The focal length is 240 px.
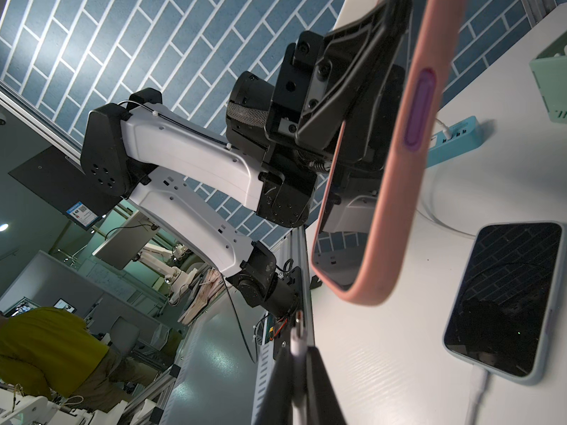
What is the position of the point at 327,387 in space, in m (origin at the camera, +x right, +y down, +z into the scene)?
(0.012, 0.045, 0.065)

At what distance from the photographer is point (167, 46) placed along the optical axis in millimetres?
558

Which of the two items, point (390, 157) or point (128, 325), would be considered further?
point (128, 325)

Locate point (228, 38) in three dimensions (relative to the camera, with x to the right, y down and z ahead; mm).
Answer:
(-121, -362, 545)

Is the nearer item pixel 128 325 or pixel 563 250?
pixel 563 250

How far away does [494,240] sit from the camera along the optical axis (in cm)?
25.8

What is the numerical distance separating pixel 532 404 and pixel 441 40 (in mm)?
252

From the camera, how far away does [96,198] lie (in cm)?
74.5

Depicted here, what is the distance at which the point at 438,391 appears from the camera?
21.7cm

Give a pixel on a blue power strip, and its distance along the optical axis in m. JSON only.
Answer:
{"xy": [454, 141], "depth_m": 0.390}

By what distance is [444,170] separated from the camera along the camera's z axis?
408 millimetres

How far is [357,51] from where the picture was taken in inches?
5.43

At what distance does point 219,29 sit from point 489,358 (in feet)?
2.232

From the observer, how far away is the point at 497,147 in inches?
13.99

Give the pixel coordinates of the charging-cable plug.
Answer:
[297, 333]

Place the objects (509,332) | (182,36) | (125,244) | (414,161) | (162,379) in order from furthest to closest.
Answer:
(125,244), (162,379), (182,36), (509,332), (414,161)

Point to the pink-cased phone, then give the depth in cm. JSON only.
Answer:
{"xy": [391, 184], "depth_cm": 6.4}

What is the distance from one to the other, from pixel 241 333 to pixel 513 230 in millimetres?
527

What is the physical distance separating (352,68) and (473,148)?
15.10 inches

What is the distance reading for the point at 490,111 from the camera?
42.1 centimetres
